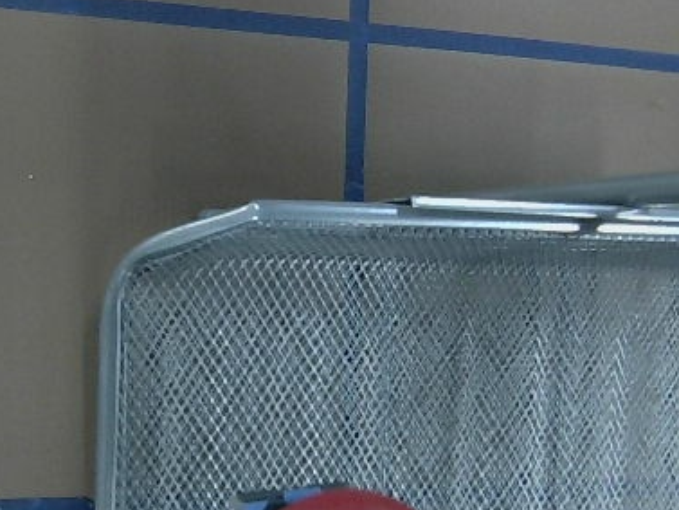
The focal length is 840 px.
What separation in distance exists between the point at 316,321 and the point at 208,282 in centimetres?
5.7

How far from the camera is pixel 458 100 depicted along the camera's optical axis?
44.8cm

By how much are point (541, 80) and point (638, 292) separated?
12.6cm

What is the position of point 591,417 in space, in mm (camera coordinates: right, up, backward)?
(135, -87, -456)

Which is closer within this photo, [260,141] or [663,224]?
[663,224]

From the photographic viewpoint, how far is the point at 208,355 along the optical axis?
40.0cm

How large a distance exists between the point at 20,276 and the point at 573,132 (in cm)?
29.7

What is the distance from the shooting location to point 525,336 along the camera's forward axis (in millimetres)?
445

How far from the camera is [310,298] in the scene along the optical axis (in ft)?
1.361

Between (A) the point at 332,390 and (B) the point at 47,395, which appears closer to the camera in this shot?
(B) the point at 47,395

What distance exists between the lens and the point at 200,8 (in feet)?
1.344

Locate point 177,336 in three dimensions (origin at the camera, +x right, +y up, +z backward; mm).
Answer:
(-78, -39, -397)

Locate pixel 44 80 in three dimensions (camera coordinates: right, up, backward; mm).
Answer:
(-138, 82, -389)

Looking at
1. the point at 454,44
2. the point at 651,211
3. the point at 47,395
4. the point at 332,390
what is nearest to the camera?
the point at 651,211

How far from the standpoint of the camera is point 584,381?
454 millimetres

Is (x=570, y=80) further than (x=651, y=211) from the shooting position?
Yes

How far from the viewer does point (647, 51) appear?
0.480 metres

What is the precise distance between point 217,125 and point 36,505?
20.4cm

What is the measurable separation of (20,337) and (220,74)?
15.9cm

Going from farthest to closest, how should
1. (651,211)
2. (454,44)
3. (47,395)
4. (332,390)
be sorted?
1. (454,44)
2. (332,390)
3. (47,395)
4. (651,211)

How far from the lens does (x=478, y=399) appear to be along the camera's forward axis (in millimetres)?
436

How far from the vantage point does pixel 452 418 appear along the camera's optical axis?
1.415 feet

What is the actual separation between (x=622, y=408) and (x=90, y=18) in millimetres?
339
